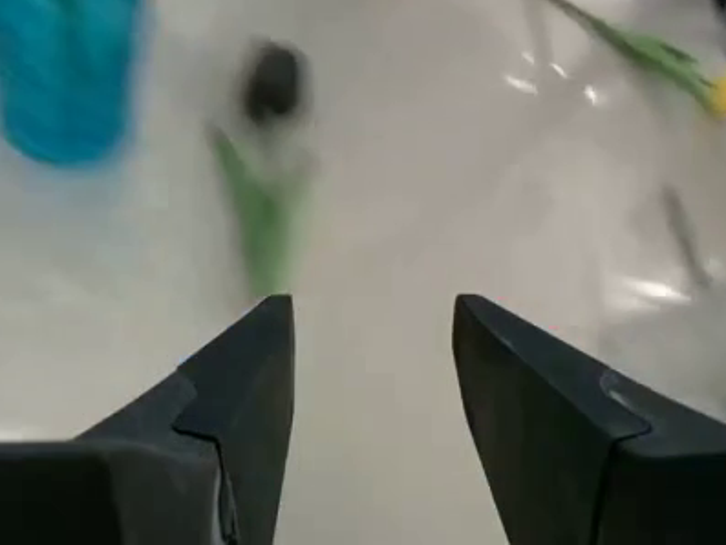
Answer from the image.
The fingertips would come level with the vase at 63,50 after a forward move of 13.4 cm.
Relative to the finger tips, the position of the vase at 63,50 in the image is higher.
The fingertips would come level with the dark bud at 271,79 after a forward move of 22.3 cm.
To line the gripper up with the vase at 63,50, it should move 10.8 cm to the left and 4.0 cm up.
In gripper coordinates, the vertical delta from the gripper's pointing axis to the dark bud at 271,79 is 1.9 cm up.
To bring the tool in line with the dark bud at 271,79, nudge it left.
